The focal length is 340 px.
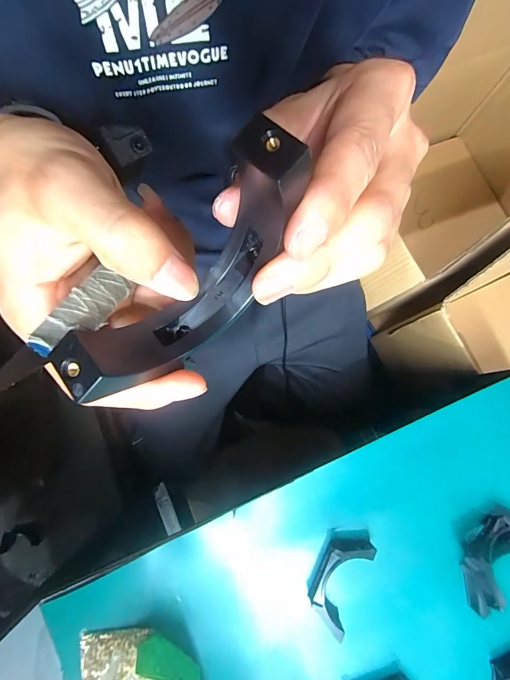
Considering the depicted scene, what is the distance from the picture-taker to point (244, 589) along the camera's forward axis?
35.5 centimetres

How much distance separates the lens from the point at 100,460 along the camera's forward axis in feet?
2.814

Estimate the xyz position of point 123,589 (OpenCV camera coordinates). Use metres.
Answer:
(-0.137, 0.260, 0.350)

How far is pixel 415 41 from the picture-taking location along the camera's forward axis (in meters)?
0.266

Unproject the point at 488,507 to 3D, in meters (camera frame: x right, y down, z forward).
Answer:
(0.257, 0.184, 0.371)

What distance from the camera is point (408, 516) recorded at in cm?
37.4

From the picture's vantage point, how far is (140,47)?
0.702ft

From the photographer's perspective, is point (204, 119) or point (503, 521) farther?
point (503, 521)

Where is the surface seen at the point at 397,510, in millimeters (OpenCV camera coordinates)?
(159, 190, 375)

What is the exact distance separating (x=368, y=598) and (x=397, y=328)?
0.402 metres

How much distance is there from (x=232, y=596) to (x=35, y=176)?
0.407 metres

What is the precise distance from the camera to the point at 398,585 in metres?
0.358

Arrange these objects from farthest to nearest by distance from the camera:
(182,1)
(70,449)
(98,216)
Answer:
(70,449) > (182,1) > (98,216)

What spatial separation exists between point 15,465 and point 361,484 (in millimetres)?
907

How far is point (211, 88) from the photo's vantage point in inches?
9.75

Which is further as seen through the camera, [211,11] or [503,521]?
[503,521]

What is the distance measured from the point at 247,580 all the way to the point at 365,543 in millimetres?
131

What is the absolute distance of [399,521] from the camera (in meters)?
0.372

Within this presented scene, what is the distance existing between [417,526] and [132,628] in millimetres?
317

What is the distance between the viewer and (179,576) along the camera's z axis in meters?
0.355

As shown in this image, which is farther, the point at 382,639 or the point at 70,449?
the point at 70,449

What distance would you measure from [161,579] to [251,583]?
0.095m

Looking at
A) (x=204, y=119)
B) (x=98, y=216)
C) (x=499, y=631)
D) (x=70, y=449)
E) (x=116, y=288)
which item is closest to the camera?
(x=98, y=216)
